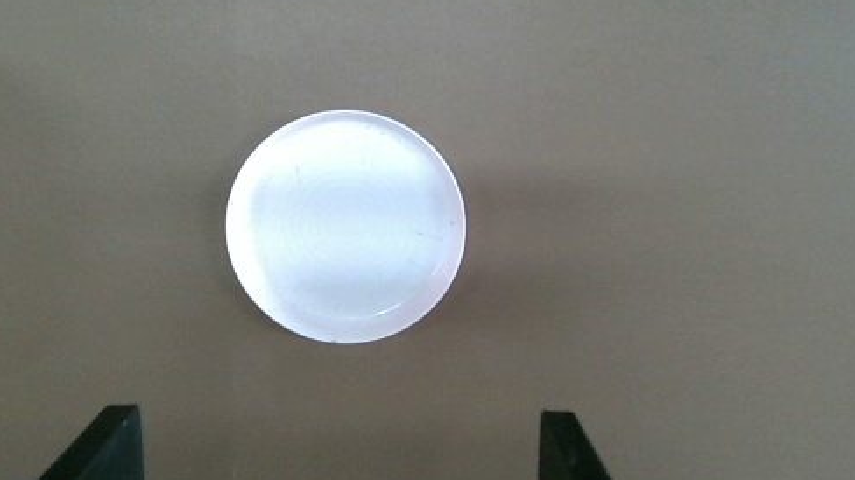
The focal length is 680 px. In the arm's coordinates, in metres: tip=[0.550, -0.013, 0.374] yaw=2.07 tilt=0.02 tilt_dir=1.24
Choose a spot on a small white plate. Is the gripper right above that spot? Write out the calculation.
Small white plate: at (346, 211)
Where the gripper would land: (365, 193)
Offset right in the image ≈ -0.016 m
Offset up in the image ≈ -0.014 m
Image right, in the arm's axes = (cos(yaw), sin(yaw)) = (cos(2.07), sin(2.07)) = (-0.479, 0.878)
Image up, in the arm's axes = (-sin(yaw), cos(yaw)) = (-0.878, -0.479)
Move = offset right × image right + offset up × image up = -0.016 × (-0.479, 0.878) + (-0.014) × (-0.878, -0.479) = (0.020, -0.007) m
New position = tip + move = (0.550, -0.013) + (0.020, -0.007) = (0.570, -0.020) m
Distance to move = √(0.020² + (-0.007)²) = 0.021 m
Lined up (within 0.02 m)? 0.021 ≥ 0.02, so no
